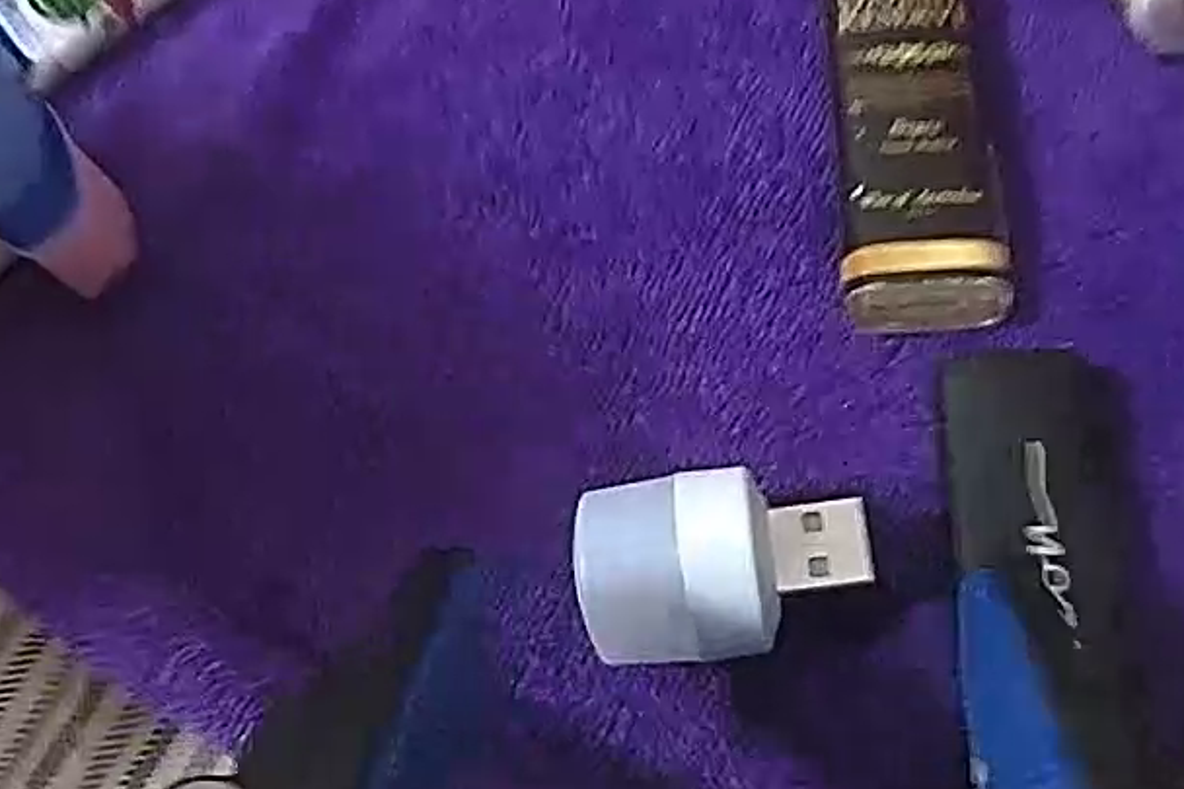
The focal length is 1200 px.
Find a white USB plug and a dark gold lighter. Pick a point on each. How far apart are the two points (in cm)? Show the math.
White USB plug: pixel (702, 560), depth ≈ 13.4 cm
Dark gold lighter: pixel (916, 102), depth ≈ 17.1 cm
Offset in the image plane ≈ 6.5 cm
Depth offset = 17.1 - 13.4 = 3.7 cm
Distance = √(offset in the image plane² + depth offset²) = √(6.5² + 3.7²) = 7.5 cm
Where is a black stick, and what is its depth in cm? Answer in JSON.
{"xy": [1042, 491], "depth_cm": 14.3}
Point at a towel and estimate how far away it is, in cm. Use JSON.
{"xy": [507, 121], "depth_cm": 19.2}
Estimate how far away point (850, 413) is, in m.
0.162
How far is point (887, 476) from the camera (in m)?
0.157
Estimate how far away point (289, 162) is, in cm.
19.6
